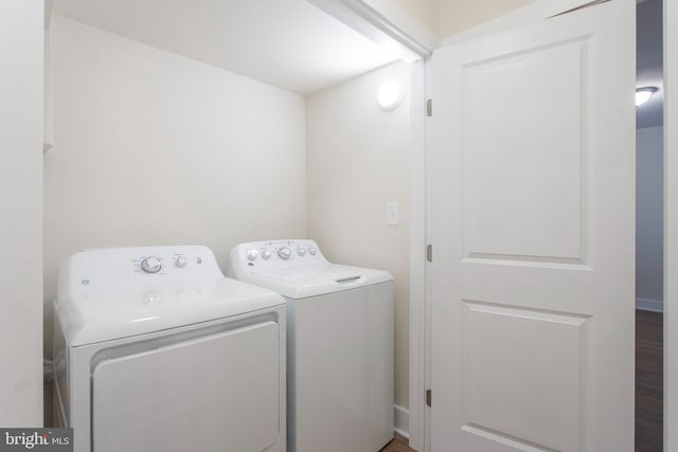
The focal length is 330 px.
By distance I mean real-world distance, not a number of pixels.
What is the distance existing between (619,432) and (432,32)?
1868mm

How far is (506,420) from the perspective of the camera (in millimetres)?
1443

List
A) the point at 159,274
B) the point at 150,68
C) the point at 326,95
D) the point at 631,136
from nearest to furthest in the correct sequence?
1. the point at 631,136
2. the point at 159,274
3. the point at 150,68
4. the point at 326,95

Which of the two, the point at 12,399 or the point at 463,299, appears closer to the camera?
the point at 12,399

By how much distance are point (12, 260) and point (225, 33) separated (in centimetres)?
150

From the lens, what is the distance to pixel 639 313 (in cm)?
425

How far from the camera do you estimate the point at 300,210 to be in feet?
8.38

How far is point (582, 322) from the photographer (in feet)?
4.26

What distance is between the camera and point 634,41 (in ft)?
3.89

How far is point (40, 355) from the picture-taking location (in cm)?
65

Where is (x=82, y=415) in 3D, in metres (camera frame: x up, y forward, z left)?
(-0.50, 0.87, 0.68)

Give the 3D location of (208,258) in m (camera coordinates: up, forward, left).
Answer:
(-0.16, 1.66, 0.65)

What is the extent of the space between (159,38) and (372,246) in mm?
1636

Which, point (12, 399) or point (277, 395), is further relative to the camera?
point (277, 395)

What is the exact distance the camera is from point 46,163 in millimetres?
1503

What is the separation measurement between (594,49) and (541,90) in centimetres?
21

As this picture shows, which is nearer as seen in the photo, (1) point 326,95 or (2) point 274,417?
(2) point 274,417

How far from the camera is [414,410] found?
1.76 metres

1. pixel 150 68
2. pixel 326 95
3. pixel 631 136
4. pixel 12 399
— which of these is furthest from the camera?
pixel 326 95

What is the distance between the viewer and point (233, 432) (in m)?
1.15

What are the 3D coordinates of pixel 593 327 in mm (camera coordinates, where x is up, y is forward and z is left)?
(-390, 1274, -976)

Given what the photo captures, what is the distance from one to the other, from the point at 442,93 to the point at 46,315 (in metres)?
2.07

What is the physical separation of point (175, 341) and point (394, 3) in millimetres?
1566
